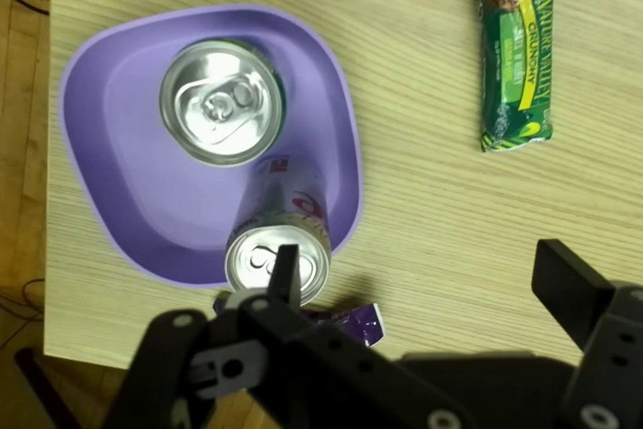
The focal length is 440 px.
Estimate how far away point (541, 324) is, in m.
0.388
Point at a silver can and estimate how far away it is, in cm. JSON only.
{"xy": [221, 90], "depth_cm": 18.8}
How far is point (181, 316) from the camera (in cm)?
10.8
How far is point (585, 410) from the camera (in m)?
0.071
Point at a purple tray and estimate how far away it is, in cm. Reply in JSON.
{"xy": [163, 198], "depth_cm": 32.2}
